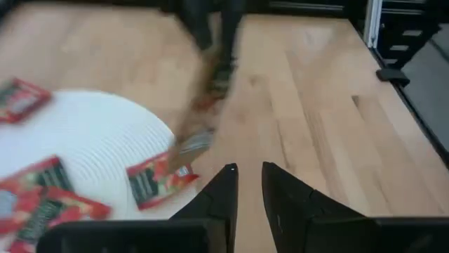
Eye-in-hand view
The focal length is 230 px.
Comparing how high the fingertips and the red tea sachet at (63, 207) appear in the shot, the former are higher.
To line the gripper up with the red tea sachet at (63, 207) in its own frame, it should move 7.1 inches left and 4.0 inches down.
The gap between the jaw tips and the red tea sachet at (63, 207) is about 9.0 inches.
